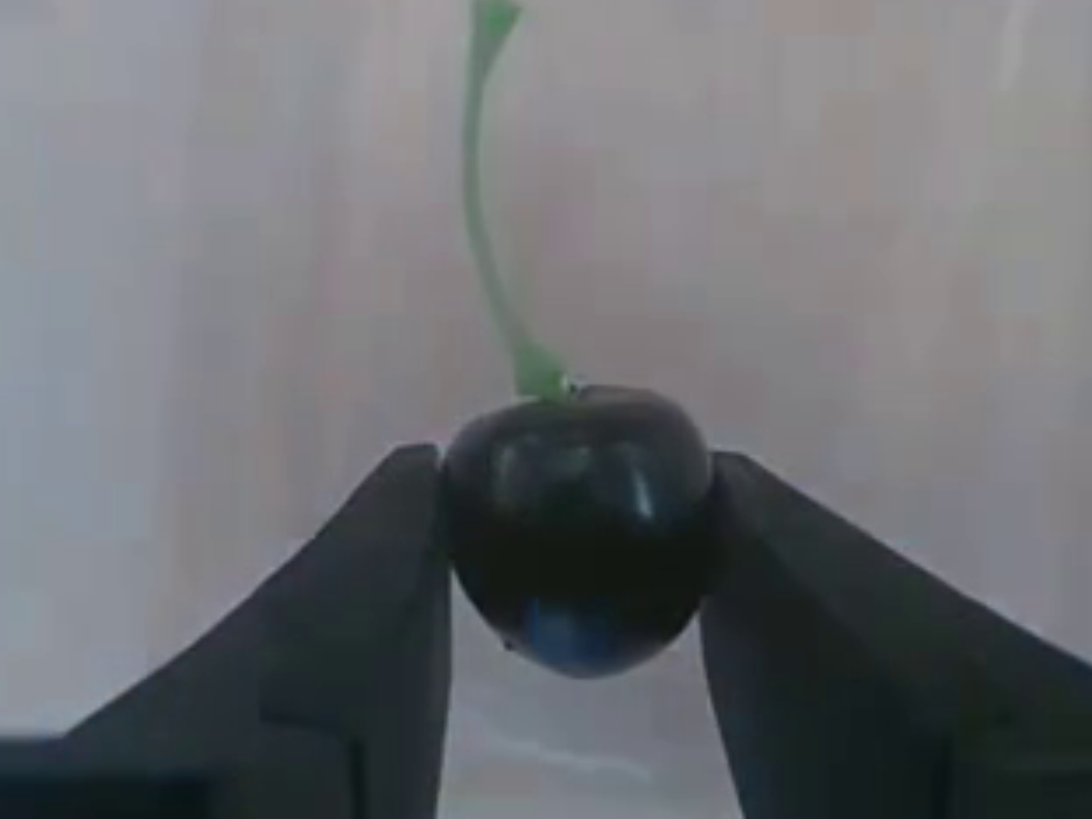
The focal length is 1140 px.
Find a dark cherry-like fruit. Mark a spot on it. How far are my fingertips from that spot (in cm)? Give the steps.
Where the fingertips would meet: at (594, 523), depth ≈ 10.9 cm
Dark cherry-like fruit: at (579, 474), depth ≈ 9.1 cm
Ahead = object depth − fingertip depth = 9.1 − 10.9 = -1.8 cm
Right of the fingertips ≈ -0.3 cm
Down from the fingertips ≈ -0.7 cm
Total distance = √(ahead² + right² + down²) = √((-1.8)² + (-0.3)² + (-0.7)²) = 2.0 cm
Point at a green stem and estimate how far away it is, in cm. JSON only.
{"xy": [495, 26], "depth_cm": 14.3}
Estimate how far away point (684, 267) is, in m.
0.139
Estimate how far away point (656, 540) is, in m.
0.092
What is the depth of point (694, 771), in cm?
14.5
